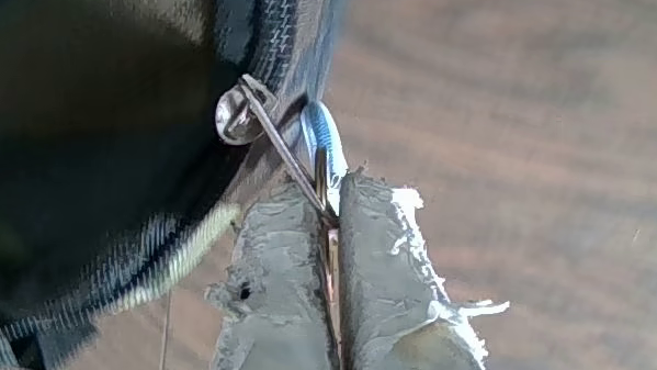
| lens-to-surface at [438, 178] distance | 29 cm |
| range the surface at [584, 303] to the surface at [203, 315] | 17 cm |
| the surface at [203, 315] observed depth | 33 cm |
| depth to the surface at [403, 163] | 29 cm |
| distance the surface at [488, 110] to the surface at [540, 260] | 7 cm |
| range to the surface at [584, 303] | 30 cm |
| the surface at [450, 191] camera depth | 29 cm |
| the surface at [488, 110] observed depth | 28 cm |
